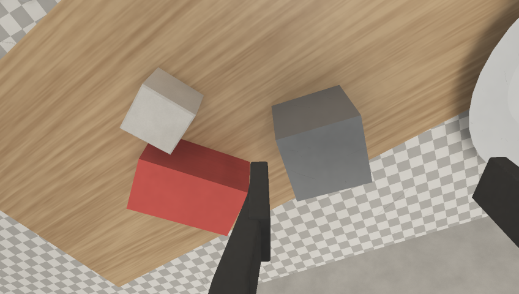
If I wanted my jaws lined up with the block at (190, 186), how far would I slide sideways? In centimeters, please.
9.4 centimeters left
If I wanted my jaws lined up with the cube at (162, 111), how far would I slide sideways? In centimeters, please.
10.5 centimeters left
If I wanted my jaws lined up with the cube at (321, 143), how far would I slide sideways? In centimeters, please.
1.3 centimeters left
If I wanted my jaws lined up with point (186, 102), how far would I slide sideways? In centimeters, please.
9.3 centimeters left
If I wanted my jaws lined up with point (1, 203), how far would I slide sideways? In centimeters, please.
26.7 centimeters left
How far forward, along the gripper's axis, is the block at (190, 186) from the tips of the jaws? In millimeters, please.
55 millimeters
